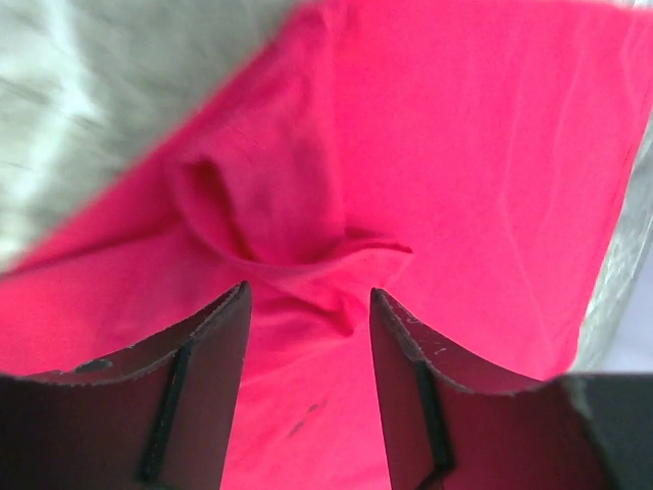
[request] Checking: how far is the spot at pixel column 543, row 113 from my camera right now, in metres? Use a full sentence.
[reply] Relative to the camera, the spot at pixel column 543, row 113 sits at a depth of 0.279 m.
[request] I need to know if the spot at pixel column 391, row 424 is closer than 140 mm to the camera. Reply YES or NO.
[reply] YES
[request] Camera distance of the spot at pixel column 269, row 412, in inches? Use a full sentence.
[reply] The depth of the spot at pixel column 269, row 412 is 9.2 in.
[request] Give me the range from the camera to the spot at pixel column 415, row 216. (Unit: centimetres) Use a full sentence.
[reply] Relative to the camera, the spot at pixel column 415, row 216 sits at a depth of 24.2 cm.
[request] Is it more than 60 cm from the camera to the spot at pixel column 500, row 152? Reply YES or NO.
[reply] NO
